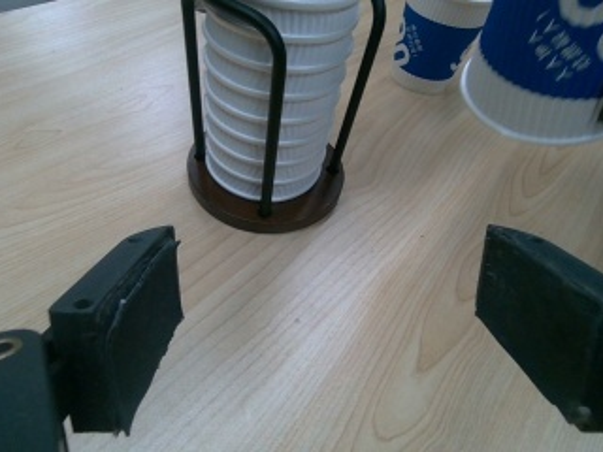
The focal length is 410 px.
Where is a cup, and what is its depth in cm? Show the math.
Pixel: (443, 23)
Opposite edges: (400, 32), (466, 49)
Size in the image = sqrt((466 - 400)**2 + (49 - 32)**2) = 68 px
Real size ~ 6.0 cm
Depth = focal length * real size / size in the image = 410 * 6.0 / 68 = 36.2 cm
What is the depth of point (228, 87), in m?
0.204
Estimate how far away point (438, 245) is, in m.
0.271
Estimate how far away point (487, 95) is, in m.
0.180
